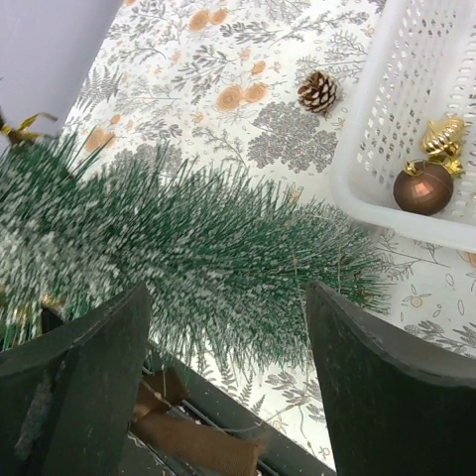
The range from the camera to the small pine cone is 16.4 inches.
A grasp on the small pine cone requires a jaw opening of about 1.5 inches.
